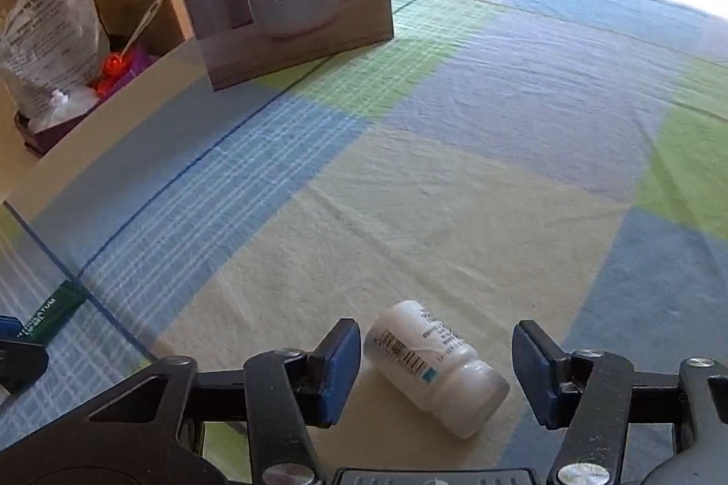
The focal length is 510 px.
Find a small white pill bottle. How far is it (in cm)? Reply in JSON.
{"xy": [427, 362], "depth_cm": 15.2}
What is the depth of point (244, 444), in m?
0.154
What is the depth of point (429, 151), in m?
0.257
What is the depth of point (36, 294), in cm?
20.1
